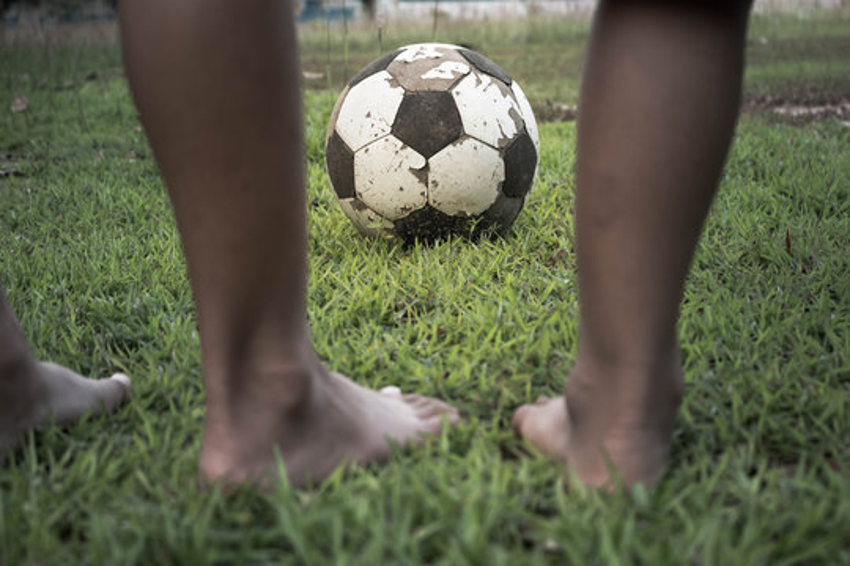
[INFO] the dirty soccer ball at (432, 145) depth (from camera) (mm): 1209
[INFO] the surface at (753, 348) range from camera (mm): 1005
[INFO] the surface at (372, 439) z distance from camera (mm): 860
[INFO] depth to the surface at (290, 349) (mm): 814
